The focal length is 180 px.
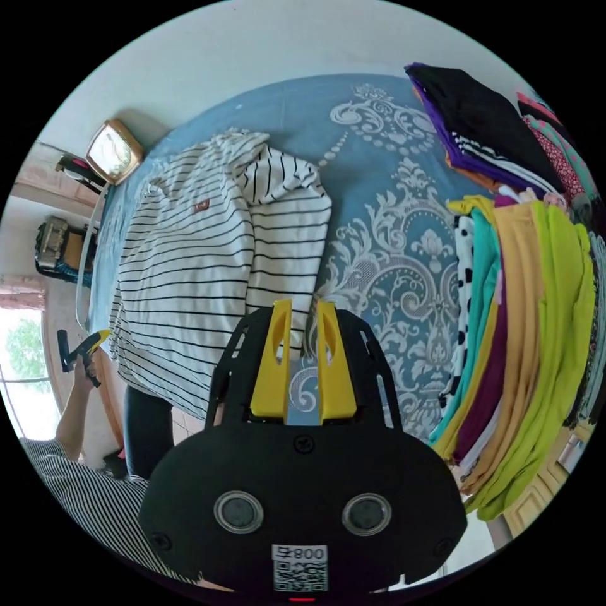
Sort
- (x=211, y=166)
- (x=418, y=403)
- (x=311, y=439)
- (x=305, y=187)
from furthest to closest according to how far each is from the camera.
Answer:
(x=211, y=166), (x=305, y=187), (x=418, y=403), (x=311, y=439)

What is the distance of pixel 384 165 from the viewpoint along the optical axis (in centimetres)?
29.9

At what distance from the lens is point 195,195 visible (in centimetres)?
42.3

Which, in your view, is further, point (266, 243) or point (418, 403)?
point (266, 243)

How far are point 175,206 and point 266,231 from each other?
41.1 cm

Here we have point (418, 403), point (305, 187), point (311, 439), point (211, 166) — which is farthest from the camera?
point (211, 166)

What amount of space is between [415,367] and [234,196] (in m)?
0.542

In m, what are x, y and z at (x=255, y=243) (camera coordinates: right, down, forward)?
(-0.105, -0.138, 0.355)

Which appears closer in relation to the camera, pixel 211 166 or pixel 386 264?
pixel 386 264

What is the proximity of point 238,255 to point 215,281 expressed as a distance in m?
0.082

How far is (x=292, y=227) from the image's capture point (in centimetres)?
34.2

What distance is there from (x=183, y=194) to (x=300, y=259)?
0.503m

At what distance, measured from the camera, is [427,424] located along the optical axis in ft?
0.840

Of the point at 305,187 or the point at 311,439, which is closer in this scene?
the point at 311,439

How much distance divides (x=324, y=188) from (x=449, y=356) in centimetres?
42.3

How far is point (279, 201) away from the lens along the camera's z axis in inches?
13.88

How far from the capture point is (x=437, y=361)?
0.872ft

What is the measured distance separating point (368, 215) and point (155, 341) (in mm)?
657

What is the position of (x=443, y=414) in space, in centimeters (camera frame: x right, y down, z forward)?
(25.8, 19.6, 23.6)

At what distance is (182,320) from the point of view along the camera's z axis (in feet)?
1.268

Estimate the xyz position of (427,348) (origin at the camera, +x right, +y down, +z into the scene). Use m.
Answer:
(0.220, 0.071, 0.273)

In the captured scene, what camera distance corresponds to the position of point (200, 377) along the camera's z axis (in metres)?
0.372

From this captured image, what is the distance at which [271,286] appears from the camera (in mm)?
341
